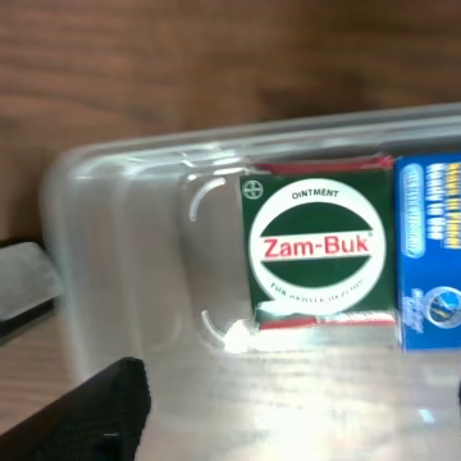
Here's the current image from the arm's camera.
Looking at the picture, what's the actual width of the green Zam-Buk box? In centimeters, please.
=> 6.1
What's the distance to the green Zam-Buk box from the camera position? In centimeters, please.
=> 17.1
